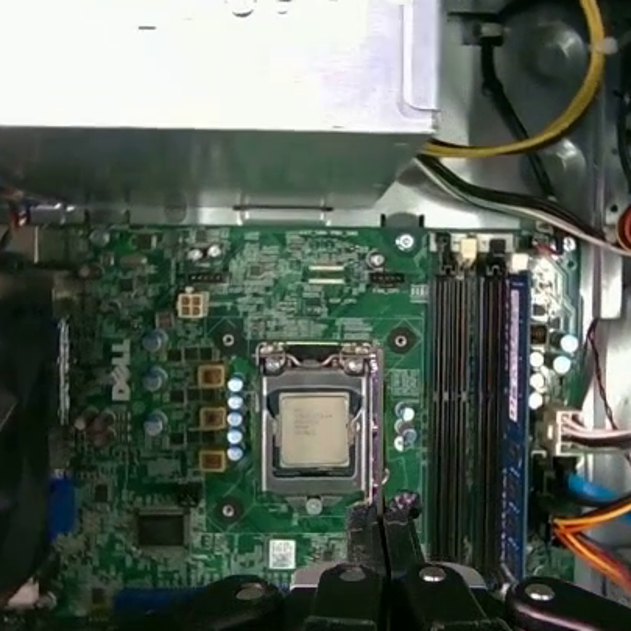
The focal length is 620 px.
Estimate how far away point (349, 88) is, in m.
0.127
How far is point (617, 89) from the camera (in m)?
0.276
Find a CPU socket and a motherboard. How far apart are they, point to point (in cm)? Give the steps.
CPU socket: at (321, 390), depth ≈ 26.5 cm
Motherboard: at (270, 379), depth ≈ 26.4 cm
Gap across the image ≈ 2.2 cm
Depth gap = 26.5 - 26.4 = 0.1 cm
Straight-line distance = √(gap across the image² + depth gap²) = √(2.2² + 0.1²) = 2.2 cm
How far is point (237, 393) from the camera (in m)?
0.268
